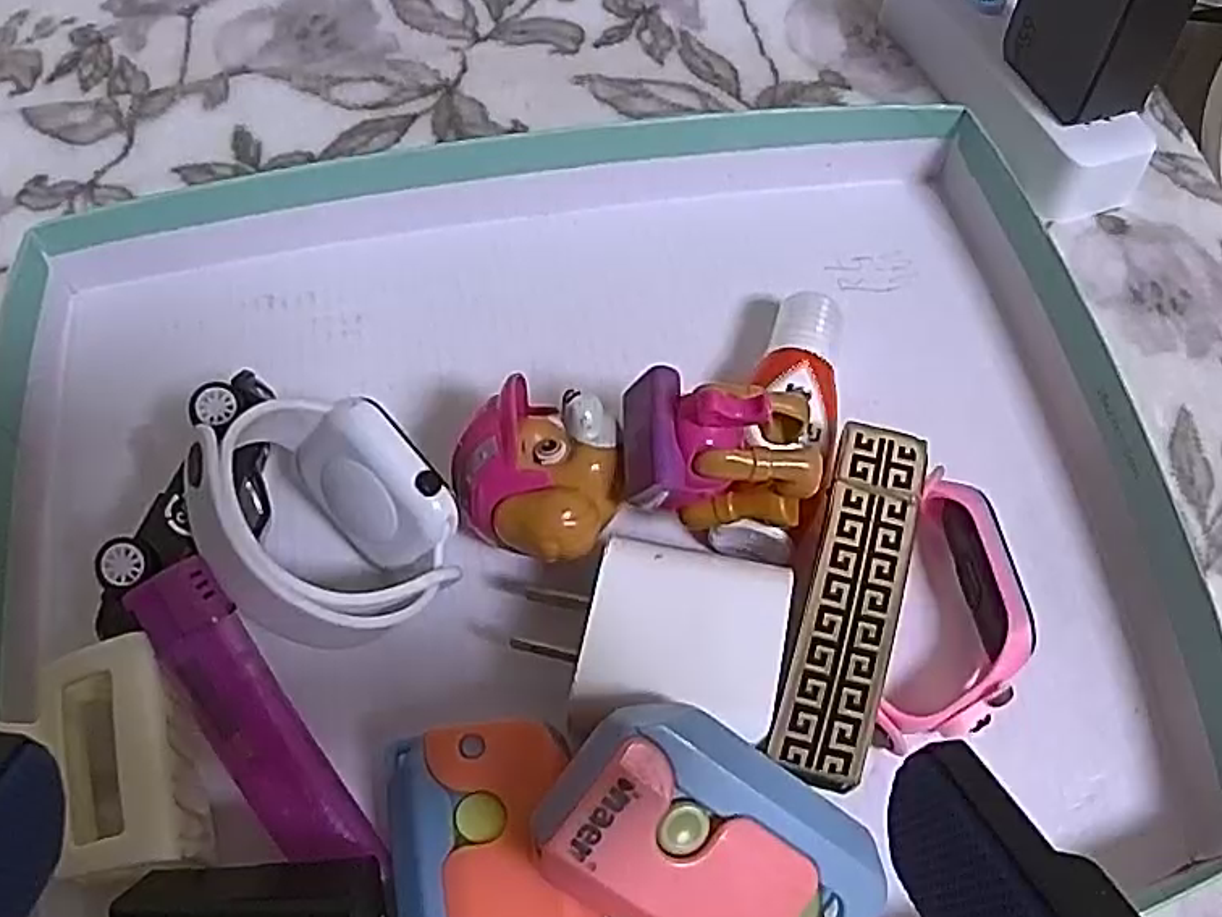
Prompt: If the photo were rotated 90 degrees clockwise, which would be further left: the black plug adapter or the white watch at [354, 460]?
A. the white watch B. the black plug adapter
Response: A.

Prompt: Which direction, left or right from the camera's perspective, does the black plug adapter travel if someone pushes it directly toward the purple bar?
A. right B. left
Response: B.

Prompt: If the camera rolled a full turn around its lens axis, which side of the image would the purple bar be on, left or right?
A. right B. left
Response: B.

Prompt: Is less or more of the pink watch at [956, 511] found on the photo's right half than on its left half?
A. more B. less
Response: A.

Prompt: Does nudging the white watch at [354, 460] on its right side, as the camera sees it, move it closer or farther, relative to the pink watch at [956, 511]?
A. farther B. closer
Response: A.

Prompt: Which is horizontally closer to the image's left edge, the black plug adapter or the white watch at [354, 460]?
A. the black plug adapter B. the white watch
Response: B.

